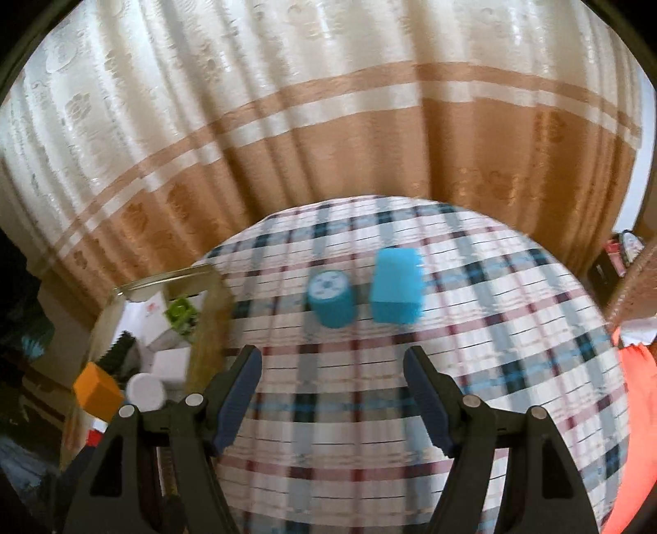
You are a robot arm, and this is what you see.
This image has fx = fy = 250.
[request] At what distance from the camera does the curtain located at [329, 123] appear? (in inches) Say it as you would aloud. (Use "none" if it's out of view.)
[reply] twelve inches
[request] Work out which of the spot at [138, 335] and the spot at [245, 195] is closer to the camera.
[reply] the spot at [138, 335]
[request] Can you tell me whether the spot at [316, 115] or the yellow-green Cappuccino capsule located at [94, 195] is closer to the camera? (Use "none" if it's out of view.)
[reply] none
